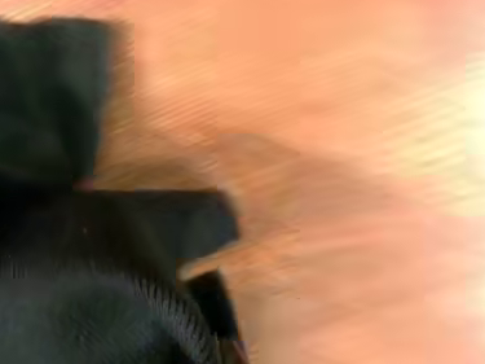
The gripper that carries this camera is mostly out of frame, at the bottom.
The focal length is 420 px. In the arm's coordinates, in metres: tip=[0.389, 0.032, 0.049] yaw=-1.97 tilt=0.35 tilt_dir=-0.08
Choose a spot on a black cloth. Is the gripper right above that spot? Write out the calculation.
Black cloth: pixel (3, 315)
Spot straight below the gripper: (232, 278)
Gap right in the picture ≈ -0.074 m
Gap up in the picture ≈ -0.008 m
Picture right, in the arm's axes = (cos(yaw), sin(yaw)) = (cos(-1.97), sin(-1.97)) = (-0.389, -0.921)
Picture up, in the arm's axes = (-sin(yaw), cos(yaw)) = (0.921, -0.389)
Move = gap right × picture right + gap up × picture up = -0.074 × (-0.389, -0.921) + (-0.008) × (0.921, -0.389) = (0.021, 0.071) m
Goal = tip + move = (0.389, 0.032) + (0.021, 0.071) = (0.410, 0.103) m
Length of the move = √(0.021² + 0.071²) = 0.074 m
Lined up (within 0.02 m)? 0.074 ≥ 0.02, so no
